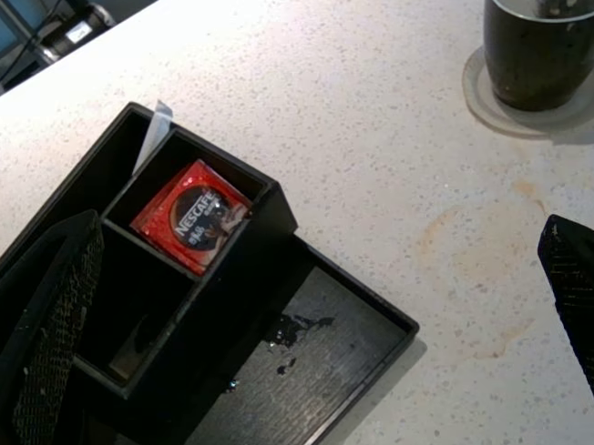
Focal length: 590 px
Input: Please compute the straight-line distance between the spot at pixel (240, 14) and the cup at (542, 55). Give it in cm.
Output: Roughly 31.0 cm.
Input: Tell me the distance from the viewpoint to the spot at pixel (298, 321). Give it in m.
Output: 0.407 m.
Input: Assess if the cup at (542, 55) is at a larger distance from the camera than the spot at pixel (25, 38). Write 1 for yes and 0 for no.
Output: 0
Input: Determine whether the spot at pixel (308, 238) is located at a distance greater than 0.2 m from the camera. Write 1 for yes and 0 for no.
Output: 1
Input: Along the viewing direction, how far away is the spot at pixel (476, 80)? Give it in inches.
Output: 19.7 in or so.
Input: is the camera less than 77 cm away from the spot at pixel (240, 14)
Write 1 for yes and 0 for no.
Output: 1
